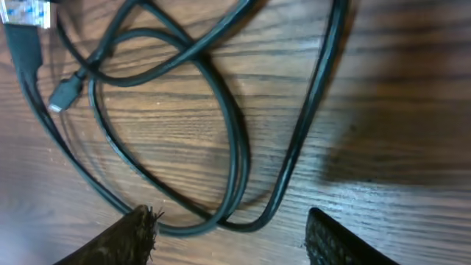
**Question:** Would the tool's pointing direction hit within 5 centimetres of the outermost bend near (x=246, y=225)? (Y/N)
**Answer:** Y

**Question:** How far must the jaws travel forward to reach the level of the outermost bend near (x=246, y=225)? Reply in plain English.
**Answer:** Approximately 3.1 centimetres.

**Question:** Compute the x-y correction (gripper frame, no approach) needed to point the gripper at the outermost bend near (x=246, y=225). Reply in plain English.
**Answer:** It's 0.8 centimetres to the right and 3.6 centimetres down in the gripper's frame.

